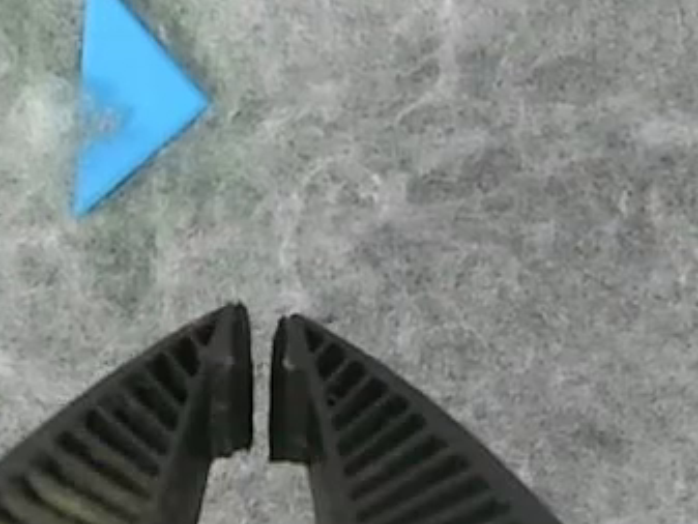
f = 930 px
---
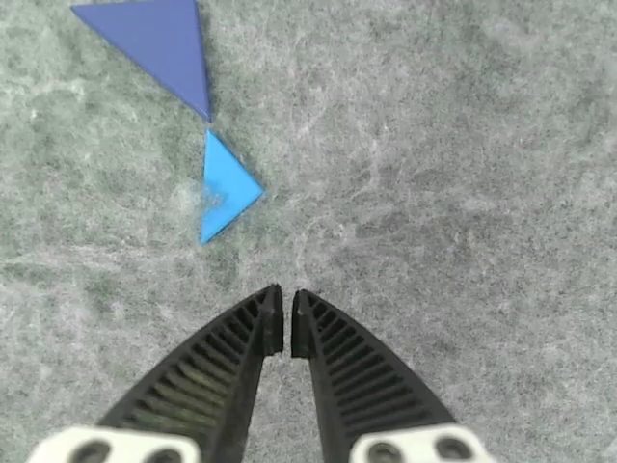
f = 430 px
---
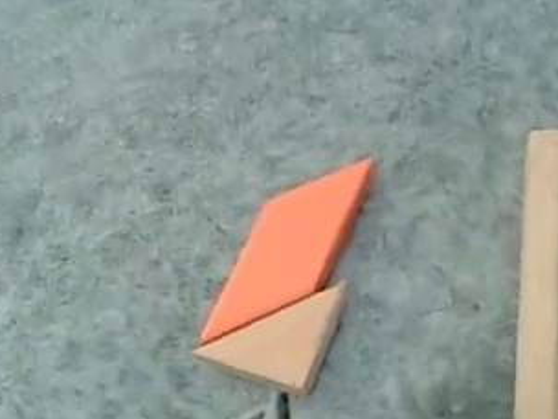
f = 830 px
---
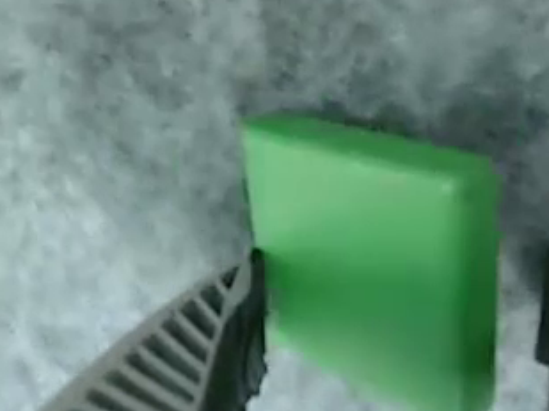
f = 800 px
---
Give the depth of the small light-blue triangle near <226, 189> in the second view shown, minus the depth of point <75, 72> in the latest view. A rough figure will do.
64 mm
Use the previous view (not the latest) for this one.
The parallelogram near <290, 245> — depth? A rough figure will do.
231 mm
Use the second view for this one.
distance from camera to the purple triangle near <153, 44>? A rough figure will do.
175 mm
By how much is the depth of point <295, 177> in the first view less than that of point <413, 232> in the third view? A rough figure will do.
41 mm
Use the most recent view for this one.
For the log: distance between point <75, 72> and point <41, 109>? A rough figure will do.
8 mm
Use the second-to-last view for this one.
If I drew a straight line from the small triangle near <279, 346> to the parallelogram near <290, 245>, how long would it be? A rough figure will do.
30 mm
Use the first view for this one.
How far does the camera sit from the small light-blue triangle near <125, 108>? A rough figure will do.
179 mm
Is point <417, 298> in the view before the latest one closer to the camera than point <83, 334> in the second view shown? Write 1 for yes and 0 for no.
0
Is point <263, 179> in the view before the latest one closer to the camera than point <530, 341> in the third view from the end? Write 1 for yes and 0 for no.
0
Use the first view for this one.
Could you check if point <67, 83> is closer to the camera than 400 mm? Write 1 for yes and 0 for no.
1
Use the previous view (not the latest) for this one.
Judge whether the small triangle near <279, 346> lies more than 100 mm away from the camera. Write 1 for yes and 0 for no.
1
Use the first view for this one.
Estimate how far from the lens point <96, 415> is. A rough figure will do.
107 mm
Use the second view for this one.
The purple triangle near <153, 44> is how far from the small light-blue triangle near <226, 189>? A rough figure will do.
64 mm
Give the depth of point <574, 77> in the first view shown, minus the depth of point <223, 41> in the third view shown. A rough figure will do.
-95 mm
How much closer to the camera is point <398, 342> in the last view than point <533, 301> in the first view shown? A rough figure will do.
85 mm
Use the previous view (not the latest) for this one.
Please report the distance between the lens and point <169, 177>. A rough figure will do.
260 mm
